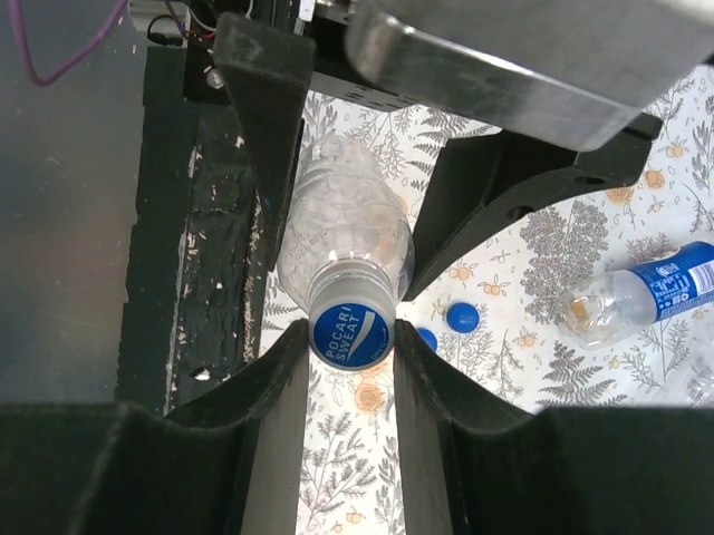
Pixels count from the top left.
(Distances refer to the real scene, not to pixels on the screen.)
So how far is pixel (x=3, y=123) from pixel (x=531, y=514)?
~59.1 cm.
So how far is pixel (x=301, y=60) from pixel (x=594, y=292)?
~41.4 cm.
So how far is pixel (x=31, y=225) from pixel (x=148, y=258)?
~12.8 cm.
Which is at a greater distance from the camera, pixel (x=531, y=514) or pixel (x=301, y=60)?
Pixel (x=301, y=60).
